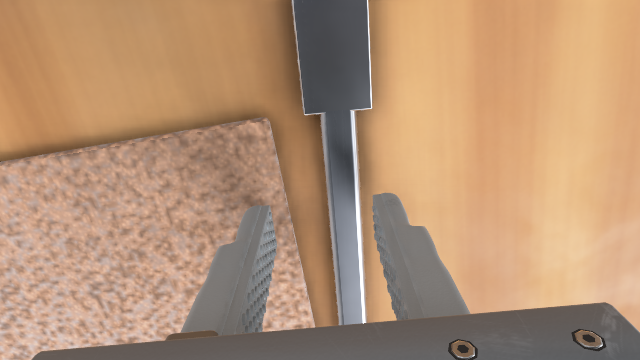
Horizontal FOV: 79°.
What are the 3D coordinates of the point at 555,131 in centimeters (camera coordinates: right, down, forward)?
(10.1, -2.1, 16.8)

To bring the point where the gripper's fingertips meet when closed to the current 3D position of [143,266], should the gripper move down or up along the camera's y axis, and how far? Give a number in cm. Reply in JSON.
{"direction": "down", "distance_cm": 2.4}

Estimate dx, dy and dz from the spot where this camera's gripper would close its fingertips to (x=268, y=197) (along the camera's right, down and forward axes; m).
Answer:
(-0.024, -0.009, 0.010)

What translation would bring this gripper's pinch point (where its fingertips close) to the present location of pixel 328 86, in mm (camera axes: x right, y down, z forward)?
(2, -54, -10)

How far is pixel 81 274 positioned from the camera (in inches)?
7.39

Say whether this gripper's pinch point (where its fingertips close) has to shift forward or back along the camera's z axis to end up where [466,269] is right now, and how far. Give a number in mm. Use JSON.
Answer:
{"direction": "forward", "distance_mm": 32}

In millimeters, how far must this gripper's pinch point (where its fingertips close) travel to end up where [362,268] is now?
39

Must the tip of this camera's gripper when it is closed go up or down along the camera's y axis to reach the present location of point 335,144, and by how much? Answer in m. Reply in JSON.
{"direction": "up", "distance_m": 0.032}

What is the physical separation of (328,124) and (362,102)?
1.6 cm

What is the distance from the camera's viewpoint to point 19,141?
169 mm

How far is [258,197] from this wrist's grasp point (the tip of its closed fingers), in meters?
0.032

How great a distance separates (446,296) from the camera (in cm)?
9.7

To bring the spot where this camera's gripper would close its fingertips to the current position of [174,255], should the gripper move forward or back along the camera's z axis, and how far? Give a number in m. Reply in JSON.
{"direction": "forward", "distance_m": 0.021}

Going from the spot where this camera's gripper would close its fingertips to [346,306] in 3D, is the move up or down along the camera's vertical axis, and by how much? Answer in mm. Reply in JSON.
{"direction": "down", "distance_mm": 46}

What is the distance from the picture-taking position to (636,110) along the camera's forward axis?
165 mm

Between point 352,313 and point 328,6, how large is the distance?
0.141 meters

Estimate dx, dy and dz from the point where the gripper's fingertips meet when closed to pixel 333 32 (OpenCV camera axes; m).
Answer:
(0.004, -0.072, -0.018)

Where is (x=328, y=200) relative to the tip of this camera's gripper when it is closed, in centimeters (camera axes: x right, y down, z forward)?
(0.2, -0.8, 1.0)

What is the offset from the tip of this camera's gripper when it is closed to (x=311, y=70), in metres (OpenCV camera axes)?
(-0.005, -0.059, -0.013)
